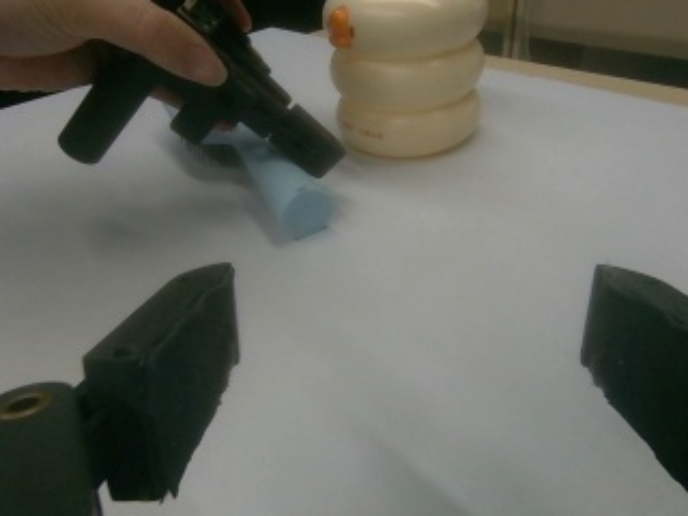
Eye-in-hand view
[request] depth of the spot at pixel (398, 231)
I need it in centimeters. Digits only.
[reply] 25.7
[request] depth of the spot at pixel (231, 342)
I need it in centimeters. Digits only.
[reply] 9.0
[request] depth of the spot at pixel (194, 115)
I need it in centimeters. Digits only.
[reply] 25.0
[request] depth of the spot at pixel (656, 29)
I need it in centimeters. Digits only.
[reply] 133.2
[request] depth of the spot at pixel (613, 280)
I need it in centimeters. Digits only.
[reply] 8.4
[request] depth of the spot at pixel (547, 48)
I need it in centimeters. Digits only.
[reply] 159.9
[request] What distance separates the spot at pixel (489, 347) from the camera? I need it in centimeters. Digits only.
[reply] 19.0
[request] What's the spatial distance between the spot at pixel (194, 115) and the spot at pixel (489, 347)? I need it in centimeters. Digits only.
[reply] 18.8
